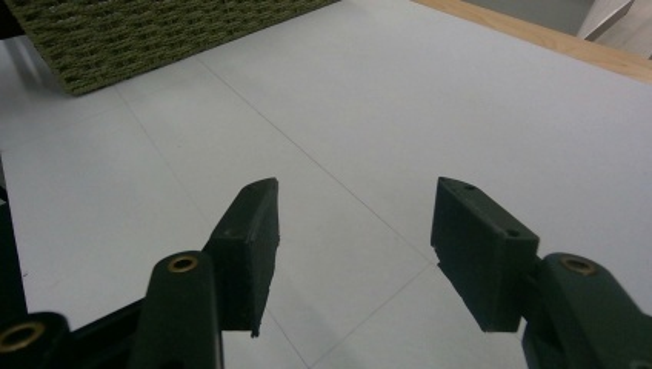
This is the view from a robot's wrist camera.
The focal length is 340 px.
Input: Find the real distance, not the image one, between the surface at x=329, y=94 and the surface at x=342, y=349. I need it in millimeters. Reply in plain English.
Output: Estimated: 231 mm.
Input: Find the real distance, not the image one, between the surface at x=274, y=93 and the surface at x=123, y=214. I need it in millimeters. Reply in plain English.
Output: Estimated: 173 mm.
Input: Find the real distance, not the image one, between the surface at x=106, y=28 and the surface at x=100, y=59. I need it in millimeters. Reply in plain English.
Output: Estimated: 31 mm.
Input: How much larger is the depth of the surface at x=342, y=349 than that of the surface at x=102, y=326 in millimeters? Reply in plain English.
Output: The surface at x=342, y=349 is farther by 113 mm.
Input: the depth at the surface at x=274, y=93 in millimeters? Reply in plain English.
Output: Somewhere near 332 mm.
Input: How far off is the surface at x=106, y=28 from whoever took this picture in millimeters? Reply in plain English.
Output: Roughly 321 mm.
